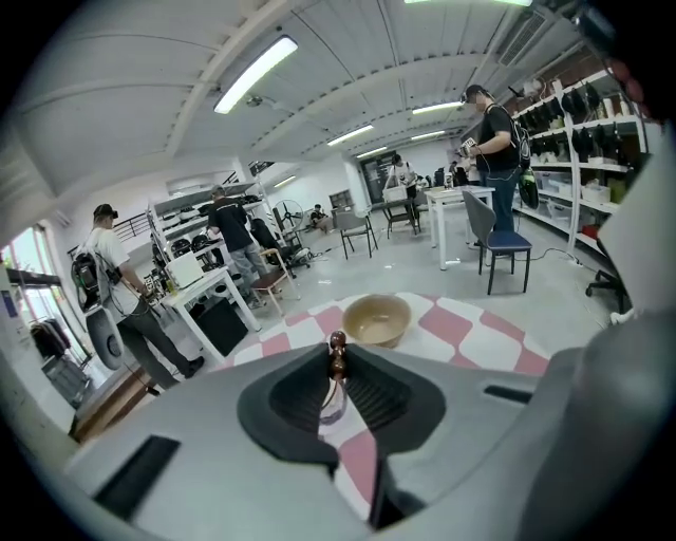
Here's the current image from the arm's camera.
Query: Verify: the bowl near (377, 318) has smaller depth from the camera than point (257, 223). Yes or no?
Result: yes
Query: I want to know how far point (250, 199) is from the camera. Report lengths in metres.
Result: 2.666 m
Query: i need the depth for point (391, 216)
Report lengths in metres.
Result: 3.166 m
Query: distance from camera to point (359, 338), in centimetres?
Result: 25.4 cm
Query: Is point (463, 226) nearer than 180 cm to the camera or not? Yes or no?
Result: no
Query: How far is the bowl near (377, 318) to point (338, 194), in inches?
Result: 224.0 in
